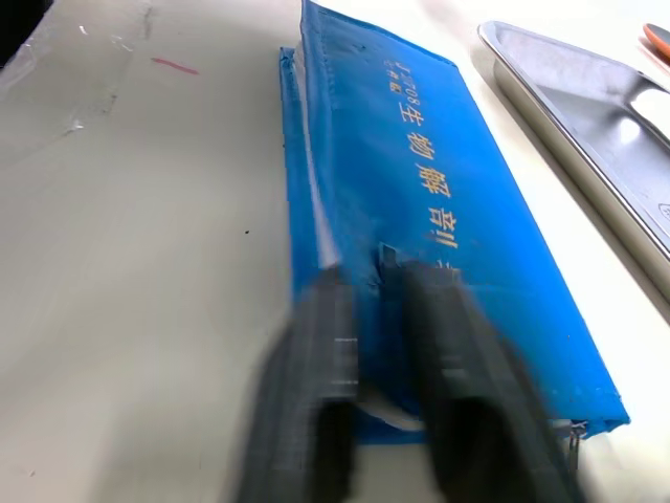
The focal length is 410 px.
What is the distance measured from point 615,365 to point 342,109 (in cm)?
12.7

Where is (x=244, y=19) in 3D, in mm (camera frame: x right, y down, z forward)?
(-44, -112, 200)

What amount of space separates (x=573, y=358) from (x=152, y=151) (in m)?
0.136

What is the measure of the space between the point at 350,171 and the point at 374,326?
0.168 feet

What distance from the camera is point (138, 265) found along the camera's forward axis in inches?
3.98

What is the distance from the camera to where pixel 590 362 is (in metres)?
0.112

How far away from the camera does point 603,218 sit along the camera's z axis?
199mm

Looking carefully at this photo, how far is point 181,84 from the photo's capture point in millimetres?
152

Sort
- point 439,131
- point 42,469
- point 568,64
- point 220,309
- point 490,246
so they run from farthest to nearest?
point 568,64 > point 439,131 > point 490,246 > point 220,309 > point 42,469

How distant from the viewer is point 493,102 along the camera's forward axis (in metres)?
0.239

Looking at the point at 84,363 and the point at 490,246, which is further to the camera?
the point at 490,246

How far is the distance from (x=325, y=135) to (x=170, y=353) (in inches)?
2.99

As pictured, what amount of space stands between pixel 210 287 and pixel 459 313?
62mm

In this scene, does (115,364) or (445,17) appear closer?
(115,364)

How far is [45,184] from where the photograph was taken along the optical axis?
10.6cm

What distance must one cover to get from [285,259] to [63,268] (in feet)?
0.177

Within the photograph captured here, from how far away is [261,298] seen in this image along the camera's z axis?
106 millimetres

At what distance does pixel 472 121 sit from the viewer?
0.576 ft

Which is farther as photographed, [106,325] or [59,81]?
[59,81]

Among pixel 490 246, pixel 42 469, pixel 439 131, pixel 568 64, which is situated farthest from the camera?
pixel 568 64

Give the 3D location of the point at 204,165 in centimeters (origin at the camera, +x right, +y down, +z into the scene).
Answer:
(-4.1, -2.6, 12.9)

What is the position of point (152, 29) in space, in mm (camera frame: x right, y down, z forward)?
(-75, -90, 168)

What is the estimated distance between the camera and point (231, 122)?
0.480 feet
